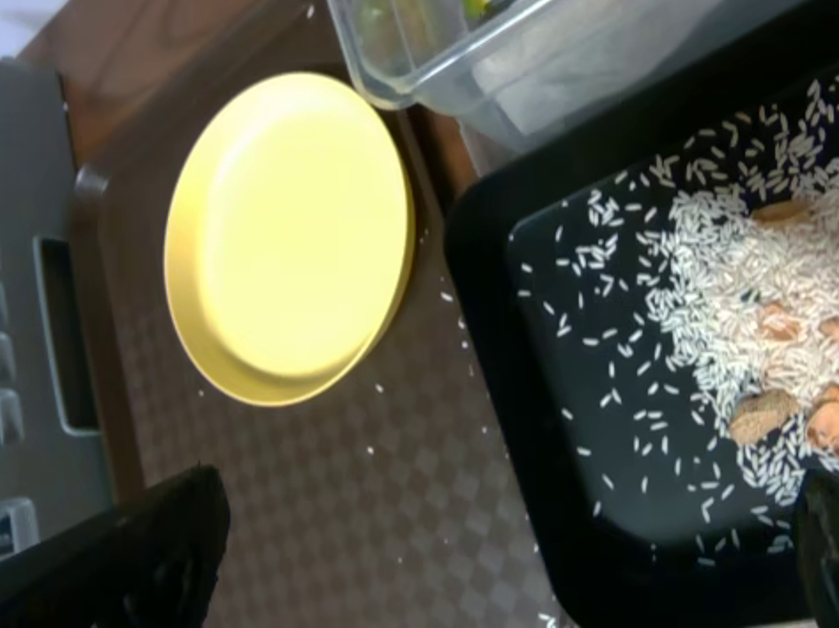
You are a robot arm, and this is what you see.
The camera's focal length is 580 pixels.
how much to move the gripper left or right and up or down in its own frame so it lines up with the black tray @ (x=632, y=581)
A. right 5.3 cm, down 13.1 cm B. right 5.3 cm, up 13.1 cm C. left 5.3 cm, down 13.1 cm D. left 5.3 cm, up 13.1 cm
A. right 5.3 cm, down 13.1 cm
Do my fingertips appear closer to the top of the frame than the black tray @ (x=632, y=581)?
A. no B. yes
B. yes
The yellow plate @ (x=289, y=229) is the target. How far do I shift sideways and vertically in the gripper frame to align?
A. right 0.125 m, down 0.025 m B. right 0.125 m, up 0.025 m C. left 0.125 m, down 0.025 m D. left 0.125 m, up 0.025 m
C. left 0.125 m, down 0.025 m
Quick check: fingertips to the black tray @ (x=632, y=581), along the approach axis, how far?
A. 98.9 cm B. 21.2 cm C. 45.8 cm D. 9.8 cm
D. 9.8 cm
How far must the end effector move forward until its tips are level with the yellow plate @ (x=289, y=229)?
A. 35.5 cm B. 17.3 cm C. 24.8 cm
C. 24.8 cm
